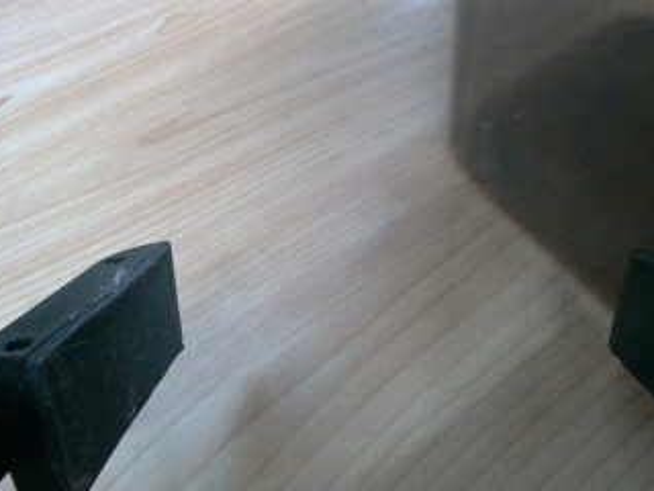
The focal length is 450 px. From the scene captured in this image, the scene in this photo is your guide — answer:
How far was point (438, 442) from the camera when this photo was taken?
0.11 m

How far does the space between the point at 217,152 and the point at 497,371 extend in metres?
0.12

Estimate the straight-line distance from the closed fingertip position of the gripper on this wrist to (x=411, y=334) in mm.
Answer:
19

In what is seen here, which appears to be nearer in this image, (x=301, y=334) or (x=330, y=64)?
(x=301, y=334)

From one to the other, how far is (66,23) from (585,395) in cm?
24.9

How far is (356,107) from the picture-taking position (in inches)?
6.46

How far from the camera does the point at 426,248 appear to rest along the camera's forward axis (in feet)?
0.43

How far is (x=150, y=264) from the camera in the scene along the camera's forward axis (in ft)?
0.27

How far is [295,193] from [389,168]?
32 mm

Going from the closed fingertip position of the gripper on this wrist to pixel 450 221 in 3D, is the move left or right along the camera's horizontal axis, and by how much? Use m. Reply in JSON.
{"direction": "right", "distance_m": 0.022}

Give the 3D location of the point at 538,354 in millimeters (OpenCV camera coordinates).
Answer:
(56, 29, 113)

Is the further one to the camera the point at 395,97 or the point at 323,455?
the point at 395,97

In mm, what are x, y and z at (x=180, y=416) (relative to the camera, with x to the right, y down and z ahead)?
(-37, 44, 115)

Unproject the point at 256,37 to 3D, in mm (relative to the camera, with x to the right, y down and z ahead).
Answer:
(-29, -88, 189)

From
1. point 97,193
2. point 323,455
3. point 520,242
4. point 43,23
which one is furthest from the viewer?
point 43,23

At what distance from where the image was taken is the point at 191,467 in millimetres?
109

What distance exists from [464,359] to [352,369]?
30 millimetres

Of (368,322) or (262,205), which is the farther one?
(262,205)

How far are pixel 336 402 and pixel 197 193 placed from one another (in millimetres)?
82

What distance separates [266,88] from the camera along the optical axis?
0.17 m

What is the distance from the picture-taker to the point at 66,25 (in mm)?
205

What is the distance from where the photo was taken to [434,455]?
105 mm

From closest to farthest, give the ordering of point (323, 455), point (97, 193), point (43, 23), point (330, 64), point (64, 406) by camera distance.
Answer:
point (64, 406) → point (323, 455) → point (97, 193) → point (330, 64) → point (43, 23)

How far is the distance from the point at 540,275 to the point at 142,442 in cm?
11.6

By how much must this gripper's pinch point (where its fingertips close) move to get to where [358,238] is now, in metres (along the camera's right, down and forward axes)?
(-0.007, -0.010, 0.023)

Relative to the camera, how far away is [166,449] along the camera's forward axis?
0.11 m

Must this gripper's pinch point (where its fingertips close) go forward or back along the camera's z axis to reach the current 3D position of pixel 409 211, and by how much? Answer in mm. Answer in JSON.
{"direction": "forward", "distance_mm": 26}
